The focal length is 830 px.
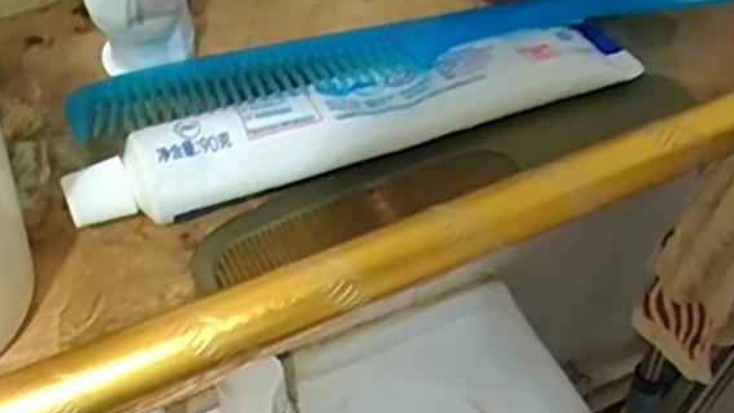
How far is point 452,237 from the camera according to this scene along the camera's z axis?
0.23m

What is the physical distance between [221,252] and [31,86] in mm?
95

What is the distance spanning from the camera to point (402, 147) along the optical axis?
24.4 centimetres

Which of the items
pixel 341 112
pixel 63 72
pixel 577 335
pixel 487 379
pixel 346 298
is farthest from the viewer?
pixel 577 335

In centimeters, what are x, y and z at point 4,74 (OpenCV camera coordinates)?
(-12.0, -4.4, 27.0)

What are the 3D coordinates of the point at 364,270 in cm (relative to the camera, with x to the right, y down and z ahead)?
(-0.1, 1.7, 21.9)

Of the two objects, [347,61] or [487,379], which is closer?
[347,61]

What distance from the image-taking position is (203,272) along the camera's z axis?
0.23 m

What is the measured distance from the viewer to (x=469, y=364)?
728 mm

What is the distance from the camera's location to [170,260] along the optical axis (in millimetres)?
232

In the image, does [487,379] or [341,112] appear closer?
[341,112]

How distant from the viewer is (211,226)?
0.788 feet

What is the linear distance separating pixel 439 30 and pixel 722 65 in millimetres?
96

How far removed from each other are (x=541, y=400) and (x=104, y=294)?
558 millimetres

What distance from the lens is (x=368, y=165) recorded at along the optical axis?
0.24m

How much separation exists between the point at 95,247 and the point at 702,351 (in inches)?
20.86

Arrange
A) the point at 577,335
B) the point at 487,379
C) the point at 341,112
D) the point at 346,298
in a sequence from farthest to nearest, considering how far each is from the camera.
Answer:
the point at 577,335, the point at 487,379, the point at 341,112, the point at 346,298

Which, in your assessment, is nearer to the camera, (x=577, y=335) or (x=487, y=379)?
(x=487, y=379)

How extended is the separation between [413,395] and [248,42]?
1.596 feet

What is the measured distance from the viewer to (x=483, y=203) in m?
0.23

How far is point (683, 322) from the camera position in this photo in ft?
2.14

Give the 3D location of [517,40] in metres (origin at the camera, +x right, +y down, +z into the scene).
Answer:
(0.048, -0.053, 0.271)

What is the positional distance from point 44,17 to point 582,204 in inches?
7.53
